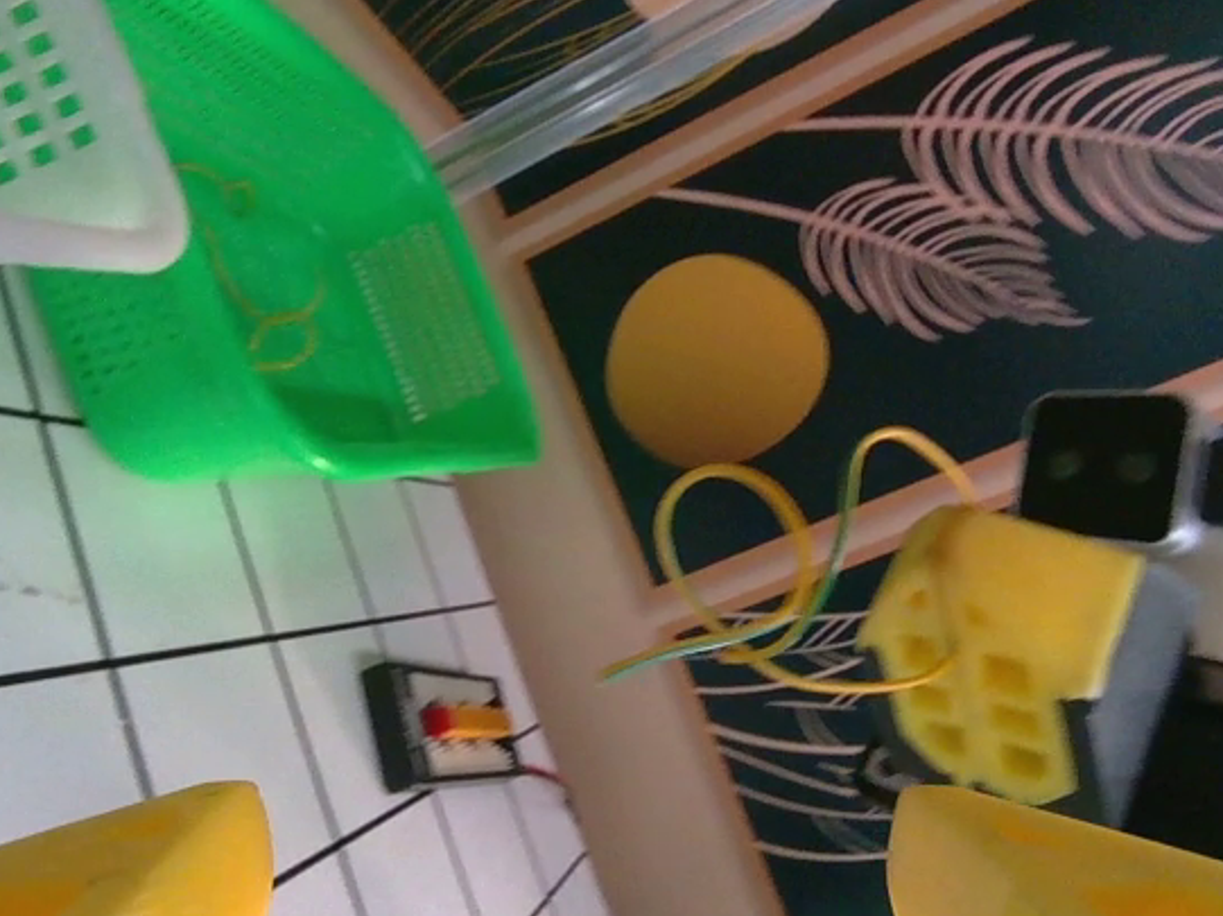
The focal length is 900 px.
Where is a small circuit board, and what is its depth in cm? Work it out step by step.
Location: (439, 722)
Edges: (433, 668), (449, 783)
Apparent span = sqrt((449 - 433)^2 + (783 - 668)^2) = 116 px
True span: about 6.6 cm
Depth = focal length * true span / apparent span = 900 * 6.6 / 116 = 51.2 cm
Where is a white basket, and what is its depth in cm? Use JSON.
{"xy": [3, 145], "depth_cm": 28.3}
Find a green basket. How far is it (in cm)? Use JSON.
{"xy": [324, 333], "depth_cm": 59.5}
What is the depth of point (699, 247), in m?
0.75
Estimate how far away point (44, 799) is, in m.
0.28
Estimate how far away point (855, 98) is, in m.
0.71
